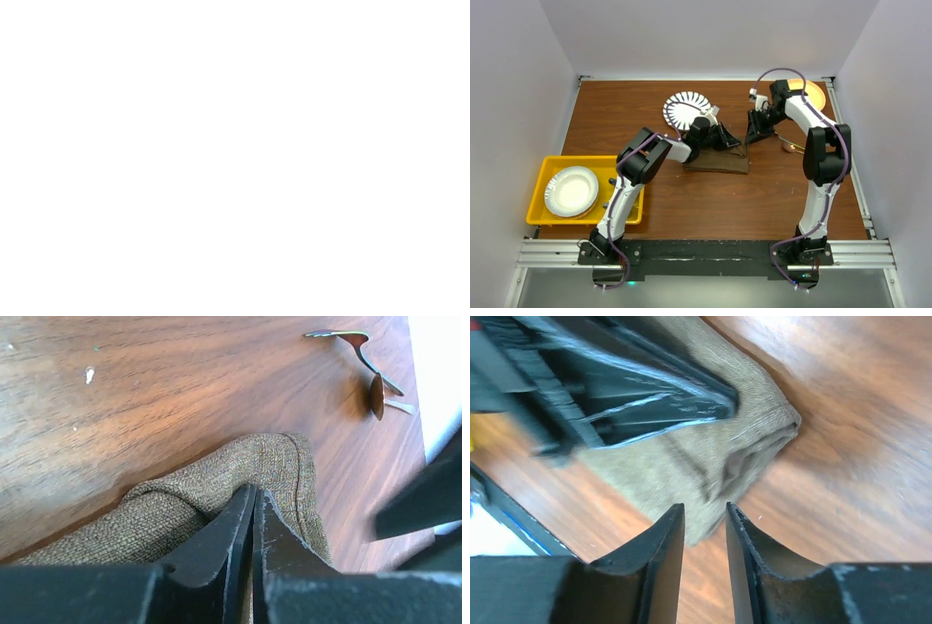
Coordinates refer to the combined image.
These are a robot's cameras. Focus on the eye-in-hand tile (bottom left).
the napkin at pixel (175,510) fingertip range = 44 mm
